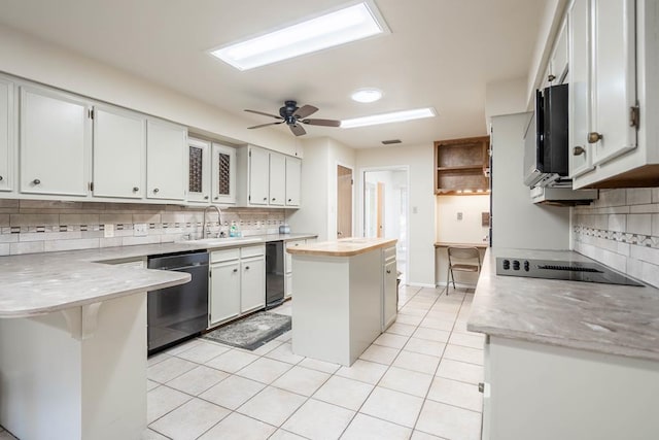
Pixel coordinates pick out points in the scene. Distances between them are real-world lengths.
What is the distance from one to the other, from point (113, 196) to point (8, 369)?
4.58ft

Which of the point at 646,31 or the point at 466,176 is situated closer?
the point at 646,31

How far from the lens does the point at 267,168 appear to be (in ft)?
14.8

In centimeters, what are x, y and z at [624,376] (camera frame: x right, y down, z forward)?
(76, 40, 84)

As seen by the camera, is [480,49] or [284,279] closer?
[480,49]

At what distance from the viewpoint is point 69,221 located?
8.93 ft

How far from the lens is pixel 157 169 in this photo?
3.06 m

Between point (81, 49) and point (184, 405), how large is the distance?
8.58 ft

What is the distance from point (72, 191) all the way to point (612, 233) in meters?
3.60

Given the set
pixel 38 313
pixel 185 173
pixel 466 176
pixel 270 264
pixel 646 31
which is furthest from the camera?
pixel 466 176

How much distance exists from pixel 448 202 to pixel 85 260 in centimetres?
496

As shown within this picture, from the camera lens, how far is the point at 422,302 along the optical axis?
4465 millimetres

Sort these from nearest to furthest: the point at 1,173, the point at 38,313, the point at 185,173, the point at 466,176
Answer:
1. the point at 38,313
2. the point at 1,173
3. the point at 185,173
4. the point at 466,176

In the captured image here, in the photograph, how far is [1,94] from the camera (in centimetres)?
210

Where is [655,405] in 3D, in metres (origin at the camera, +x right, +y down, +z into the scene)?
(0.81, 0.46, 0.81)

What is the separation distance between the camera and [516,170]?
292cm

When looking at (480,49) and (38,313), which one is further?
(480,49)

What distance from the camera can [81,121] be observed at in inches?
98.1

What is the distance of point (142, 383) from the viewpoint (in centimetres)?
169

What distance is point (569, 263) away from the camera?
201 cm

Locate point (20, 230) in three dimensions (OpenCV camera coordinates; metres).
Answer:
(-2.32, 0.08, 2.44)

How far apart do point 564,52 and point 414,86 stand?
1.65m

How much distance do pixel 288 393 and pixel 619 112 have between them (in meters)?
2.21
